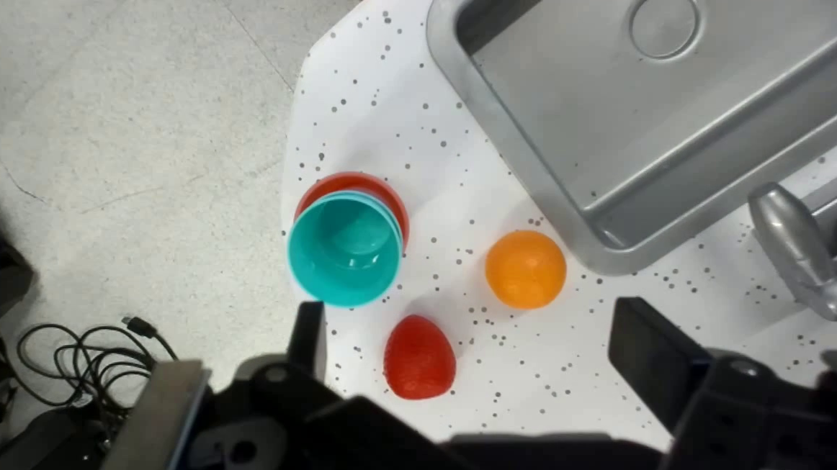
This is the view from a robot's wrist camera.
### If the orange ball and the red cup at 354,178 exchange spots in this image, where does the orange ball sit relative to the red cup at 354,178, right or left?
Left.

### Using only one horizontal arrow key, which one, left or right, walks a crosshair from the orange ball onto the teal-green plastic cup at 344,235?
Left.

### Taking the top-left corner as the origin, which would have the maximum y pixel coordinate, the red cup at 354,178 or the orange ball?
The orange ball.

